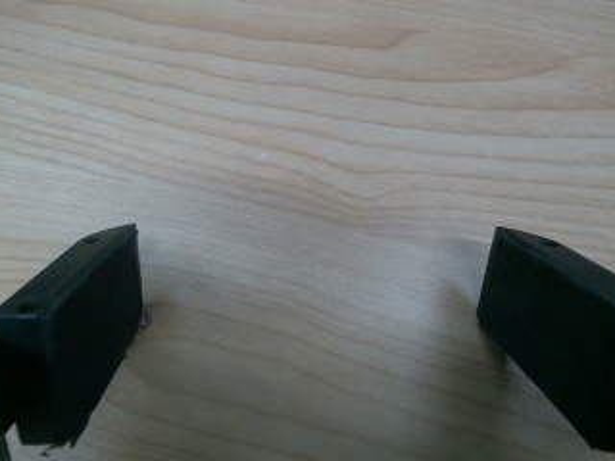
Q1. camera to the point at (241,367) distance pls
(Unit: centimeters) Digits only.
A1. 9.6

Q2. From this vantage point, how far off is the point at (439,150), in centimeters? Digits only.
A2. 12.9

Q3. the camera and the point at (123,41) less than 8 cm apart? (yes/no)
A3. no

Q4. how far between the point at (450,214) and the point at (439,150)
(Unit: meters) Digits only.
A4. 0.022

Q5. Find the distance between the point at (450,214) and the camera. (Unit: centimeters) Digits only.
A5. 11.9

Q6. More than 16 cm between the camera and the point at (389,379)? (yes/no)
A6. no

